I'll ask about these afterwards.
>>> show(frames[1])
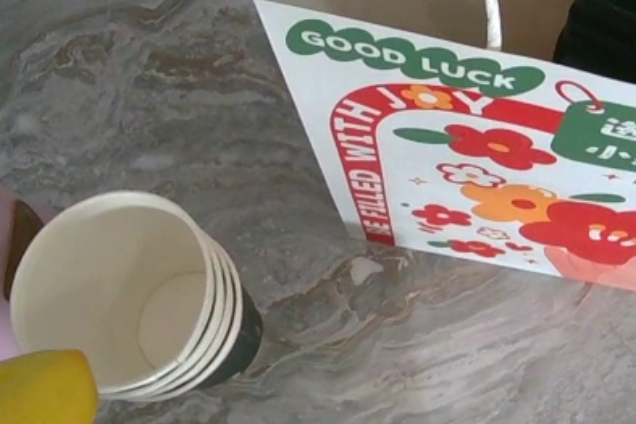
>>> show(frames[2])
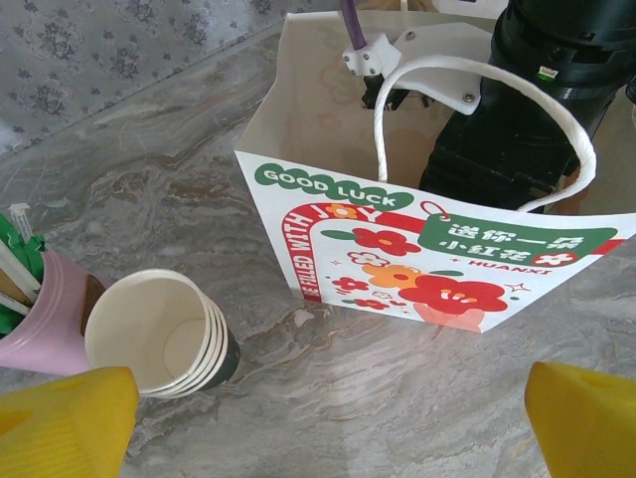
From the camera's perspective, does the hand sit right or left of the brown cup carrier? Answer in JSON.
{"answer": "right"}

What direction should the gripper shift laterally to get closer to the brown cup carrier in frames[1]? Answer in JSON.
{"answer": "left"}

